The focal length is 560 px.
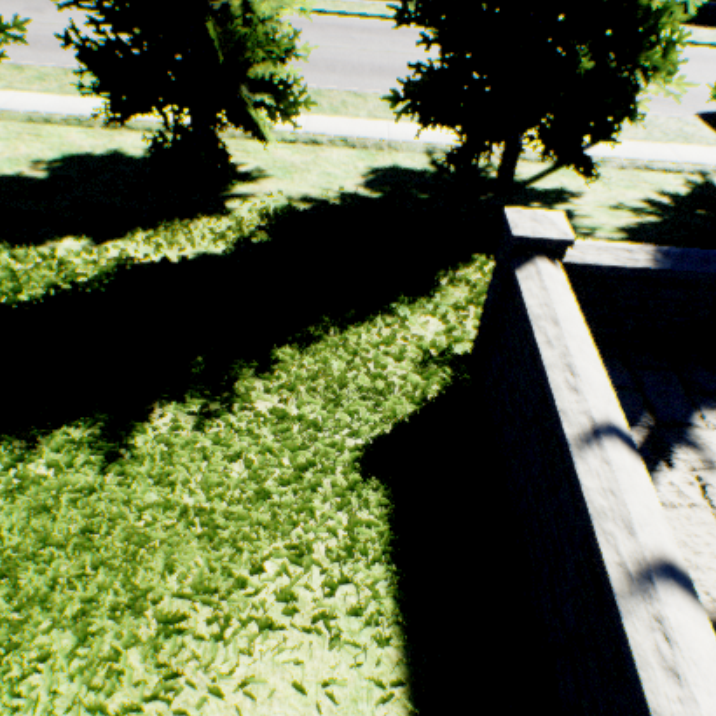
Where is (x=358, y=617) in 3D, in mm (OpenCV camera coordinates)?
(6, 1593, 3229)

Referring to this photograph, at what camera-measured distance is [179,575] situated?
336 cm

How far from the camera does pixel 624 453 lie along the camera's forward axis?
2714mm

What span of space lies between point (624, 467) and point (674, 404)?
2.03m

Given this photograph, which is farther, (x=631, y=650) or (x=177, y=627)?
(x=177, y=627)

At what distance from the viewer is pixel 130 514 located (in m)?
3.72

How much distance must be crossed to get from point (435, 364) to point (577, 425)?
108 inches

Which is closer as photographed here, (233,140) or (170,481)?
(170,481)

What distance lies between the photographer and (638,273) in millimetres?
4325

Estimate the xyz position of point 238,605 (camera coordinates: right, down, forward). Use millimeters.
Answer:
(-719, 1496, 3196)

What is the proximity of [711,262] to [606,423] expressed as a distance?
2281mm

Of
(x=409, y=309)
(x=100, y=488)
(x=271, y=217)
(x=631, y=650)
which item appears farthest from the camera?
(x=271, y=217)

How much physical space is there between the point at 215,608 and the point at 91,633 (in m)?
0.69

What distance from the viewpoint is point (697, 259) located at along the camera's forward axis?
4.34 meters

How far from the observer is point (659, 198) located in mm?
11131

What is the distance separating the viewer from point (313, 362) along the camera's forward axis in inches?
218

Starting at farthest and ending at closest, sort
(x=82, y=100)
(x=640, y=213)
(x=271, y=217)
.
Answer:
(x=82, y=100), (x=640, y=213), (x=271, y=217)

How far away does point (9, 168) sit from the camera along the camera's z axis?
10379 millimetres

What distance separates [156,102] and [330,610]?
29.8 feet

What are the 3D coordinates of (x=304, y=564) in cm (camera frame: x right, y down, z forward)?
(-34, 135, 347)

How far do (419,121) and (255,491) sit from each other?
740 cm

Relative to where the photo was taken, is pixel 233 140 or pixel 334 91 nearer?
pixel 233 140

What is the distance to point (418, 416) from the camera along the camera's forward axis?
4.84m
